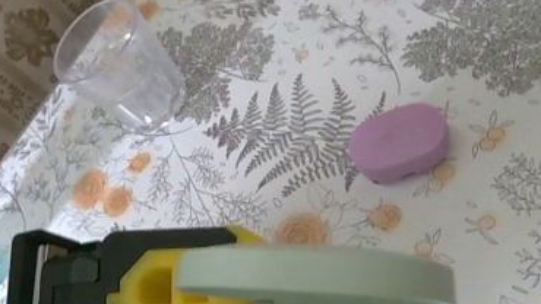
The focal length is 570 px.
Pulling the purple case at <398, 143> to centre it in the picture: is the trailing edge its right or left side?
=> right
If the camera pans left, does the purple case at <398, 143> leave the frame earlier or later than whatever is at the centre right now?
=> earlier
